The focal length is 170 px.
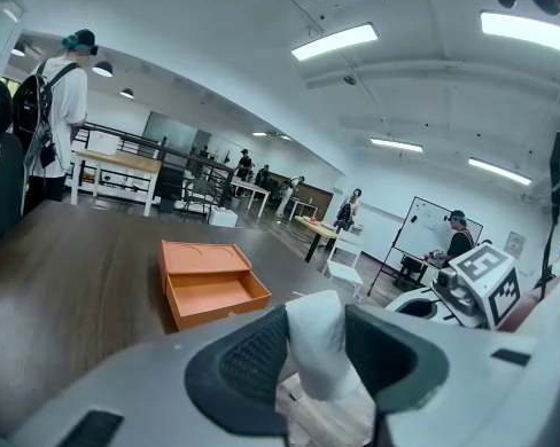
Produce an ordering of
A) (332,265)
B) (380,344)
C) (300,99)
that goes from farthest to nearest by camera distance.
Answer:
(300,99), (332,265), (380,344)

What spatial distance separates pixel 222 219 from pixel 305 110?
3.31 metres

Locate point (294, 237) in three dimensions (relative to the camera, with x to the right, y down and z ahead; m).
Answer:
(0.339, 0.346, 4.157)

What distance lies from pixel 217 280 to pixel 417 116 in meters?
4.33

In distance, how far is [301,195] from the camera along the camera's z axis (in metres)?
5.93

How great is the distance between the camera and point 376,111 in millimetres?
3182

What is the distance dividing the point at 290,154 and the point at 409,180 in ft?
13.07

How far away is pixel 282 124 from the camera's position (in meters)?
3.69

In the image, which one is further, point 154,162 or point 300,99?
point 300,99

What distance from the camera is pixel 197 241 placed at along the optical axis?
74.6 cm

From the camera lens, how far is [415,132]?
303.6 centimetres

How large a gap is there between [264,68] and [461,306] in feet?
14.39

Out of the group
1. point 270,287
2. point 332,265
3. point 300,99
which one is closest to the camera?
point 270,287

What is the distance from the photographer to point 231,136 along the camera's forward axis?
5.48 metres

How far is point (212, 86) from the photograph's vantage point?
2.65 metres

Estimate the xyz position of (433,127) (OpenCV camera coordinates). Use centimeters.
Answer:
(314.9, -209.6, 253.2)

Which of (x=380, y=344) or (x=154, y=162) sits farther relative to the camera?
(x=154, y=162)

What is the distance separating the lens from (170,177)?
3.16m

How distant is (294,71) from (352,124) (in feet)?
7.05

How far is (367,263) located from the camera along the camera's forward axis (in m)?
4.17

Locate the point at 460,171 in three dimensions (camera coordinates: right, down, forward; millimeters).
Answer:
(4614, -1415, 2955)

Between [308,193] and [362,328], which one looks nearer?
[362,328]

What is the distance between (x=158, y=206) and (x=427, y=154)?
247.52 inches
